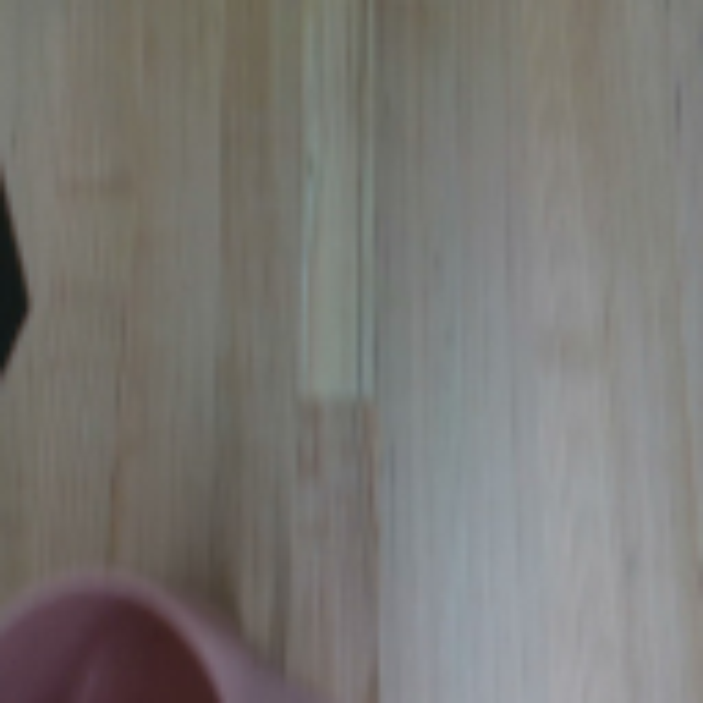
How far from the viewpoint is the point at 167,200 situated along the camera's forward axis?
0.301 meters

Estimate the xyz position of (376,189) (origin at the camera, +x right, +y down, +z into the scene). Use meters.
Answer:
(0.011, -0.054, 0.304)

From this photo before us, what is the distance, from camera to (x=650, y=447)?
0.284 meters

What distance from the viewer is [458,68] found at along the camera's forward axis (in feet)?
1.032

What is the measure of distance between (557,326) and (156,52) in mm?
203

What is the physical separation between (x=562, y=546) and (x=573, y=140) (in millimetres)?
136

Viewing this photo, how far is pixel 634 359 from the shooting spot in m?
0.295

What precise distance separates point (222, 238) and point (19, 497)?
0.115m

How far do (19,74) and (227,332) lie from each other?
13.1 centimetres

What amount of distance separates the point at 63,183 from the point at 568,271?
0.736 ft

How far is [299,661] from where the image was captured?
27.1 cm

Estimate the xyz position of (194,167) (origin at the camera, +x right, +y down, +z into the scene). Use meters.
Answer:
(-0.070, -0.061, 0.303)

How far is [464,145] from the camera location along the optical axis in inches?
12.15

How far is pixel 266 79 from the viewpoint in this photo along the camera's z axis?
0.311m

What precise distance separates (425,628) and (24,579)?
0.529ft

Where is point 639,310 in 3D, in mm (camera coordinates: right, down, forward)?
(126, -13, 299)

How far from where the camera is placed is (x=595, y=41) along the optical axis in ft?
1.049

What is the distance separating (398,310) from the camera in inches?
11.65
